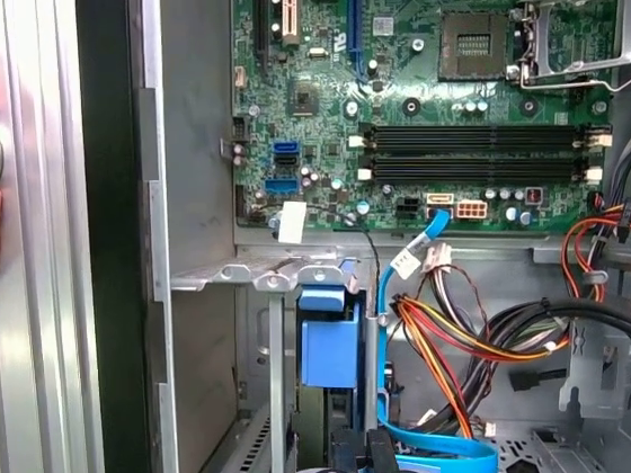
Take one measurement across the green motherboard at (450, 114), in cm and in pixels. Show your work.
Physical size ≈ 24.4 cm
Edge pixels: (234, 110), (607, 118)
Apparent size = sqrt((607 - 234)^2 + (118 - 110)^2) = 373 px
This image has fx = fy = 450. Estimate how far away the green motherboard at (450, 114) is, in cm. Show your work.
Distance = focal length * physical size / apparent size = 450 * 24.4 / 373 = 29.4 cm
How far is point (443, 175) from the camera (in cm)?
29.2
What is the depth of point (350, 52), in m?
0.290
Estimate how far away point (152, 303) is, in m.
0.167
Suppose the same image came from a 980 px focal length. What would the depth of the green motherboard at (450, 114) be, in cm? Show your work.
Distance = focal length * physical size / apparent size = 980 * 24.4 / 373 = 64.1 cm
